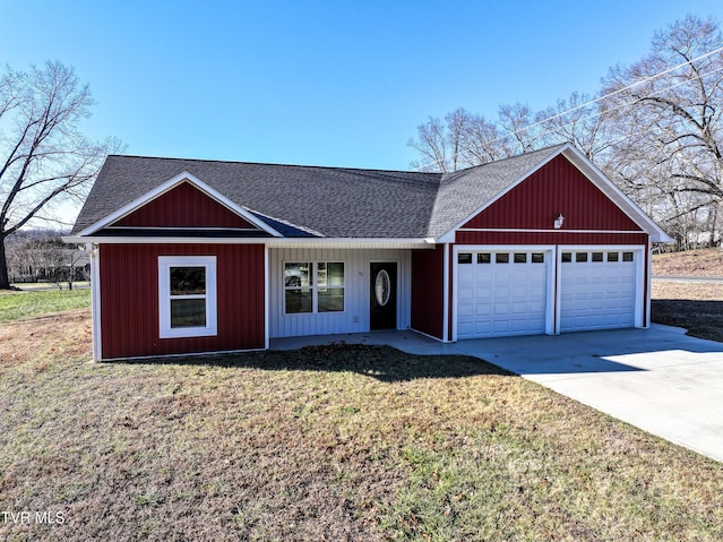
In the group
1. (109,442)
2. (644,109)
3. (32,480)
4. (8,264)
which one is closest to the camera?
(32,480)

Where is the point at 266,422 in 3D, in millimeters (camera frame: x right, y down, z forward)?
(-1186, 1893, 5475)

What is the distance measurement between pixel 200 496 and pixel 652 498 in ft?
13.1

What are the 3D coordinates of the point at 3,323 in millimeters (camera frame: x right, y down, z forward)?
(-11004, 1601, 13487)

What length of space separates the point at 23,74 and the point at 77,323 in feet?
82.1

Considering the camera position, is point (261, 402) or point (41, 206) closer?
point (261, 402)

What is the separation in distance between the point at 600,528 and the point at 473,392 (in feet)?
10.5

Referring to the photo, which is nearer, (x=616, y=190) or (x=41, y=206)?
(x=616, y=190)

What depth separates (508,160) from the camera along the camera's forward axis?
12497 millimetres

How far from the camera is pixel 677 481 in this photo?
4125 millimetres

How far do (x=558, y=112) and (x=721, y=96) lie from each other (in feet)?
46.1

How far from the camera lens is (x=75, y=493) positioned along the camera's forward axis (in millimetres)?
3897

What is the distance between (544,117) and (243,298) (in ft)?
120

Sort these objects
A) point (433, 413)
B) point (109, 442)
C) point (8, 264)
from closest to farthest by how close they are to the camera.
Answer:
point (109, 442), point (433, 413), point (8, 264)

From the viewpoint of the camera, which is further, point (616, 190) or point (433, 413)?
point (616, 190)

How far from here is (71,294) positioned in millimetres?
20858

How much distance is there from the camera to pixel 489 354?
918cm

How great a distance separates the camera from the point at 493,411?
19.3ft

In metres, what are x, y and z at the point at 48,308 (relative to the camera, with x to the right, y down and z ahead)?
(-11.73, 1.40, 16.41)

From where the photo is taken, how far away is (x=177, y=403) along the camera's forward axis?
20.2 feet

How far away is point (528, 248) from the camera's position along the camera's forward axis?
11.2 meters

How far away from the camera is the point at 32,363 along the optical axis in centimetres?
831

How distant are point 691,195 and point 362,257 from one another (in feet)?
93.8
